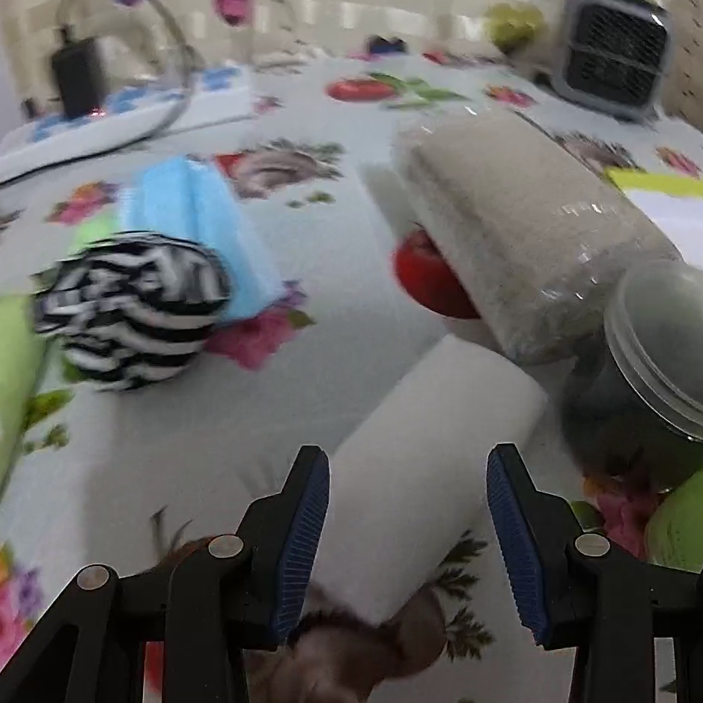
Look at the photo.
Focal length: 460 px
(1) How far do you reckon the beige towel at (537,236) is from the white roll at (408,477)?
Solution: Approx. 3.6 inches.
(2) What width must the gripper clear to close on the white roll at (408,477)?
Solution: Approx. 1.9 inches.
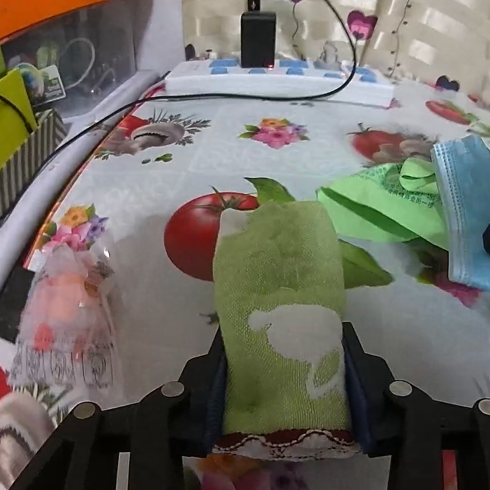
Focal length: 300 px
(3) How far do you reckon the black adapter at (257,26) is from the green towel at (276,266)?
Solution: Approx. 11.0 inches.
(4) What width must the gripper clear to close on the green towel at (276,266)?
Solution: Approx. 1.7 inches.
